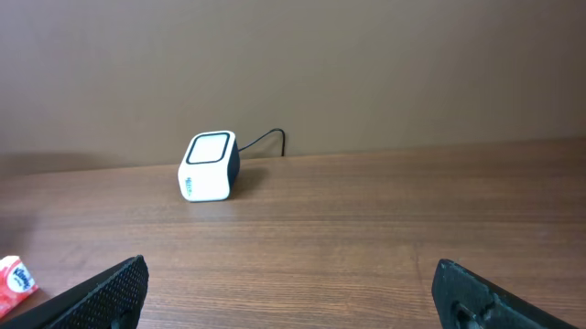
Q1. If the white barcode scanner drifted to the right in the image and the long red packet located at (19,286) didn't move, would the two get closer horizontally?
A1. no

Q2. If the gripper ignored the item closer to the image's bottom edge, which of the long red packet located at (19,286) or the white barcode scanner would it pick?
A2. the white barcode scanner

Q3. An arrow drawn on the photo from the white barcode scanner to the long red packet located at (19,286) points which way horizontally, left or right?
A3. left

